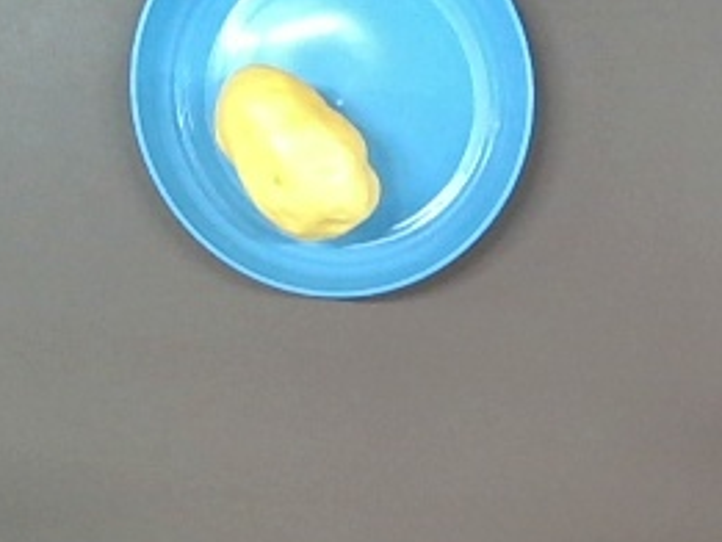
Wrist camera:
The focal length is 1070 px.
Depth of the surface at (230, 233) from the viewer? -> Looks like 574 millimetres.
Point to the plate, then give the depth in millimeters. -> (435, 64), 559 millimetres
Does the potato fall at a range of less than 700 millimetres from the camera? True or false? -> True.
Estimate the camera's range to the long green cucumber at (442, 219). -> I can't tell, because I don't see any long green cucumber.
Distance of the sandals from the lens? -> I can't tell, because I don't see any sandals.
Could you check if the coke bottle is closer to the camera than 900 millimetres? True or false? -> The camera can't see the coke bottle from here.
